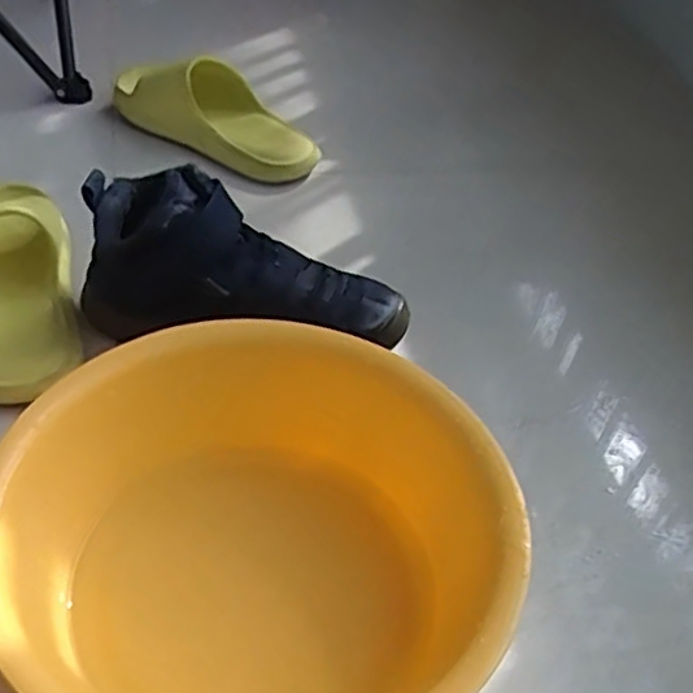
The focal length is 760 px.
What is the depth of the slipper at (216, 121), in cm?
84.8
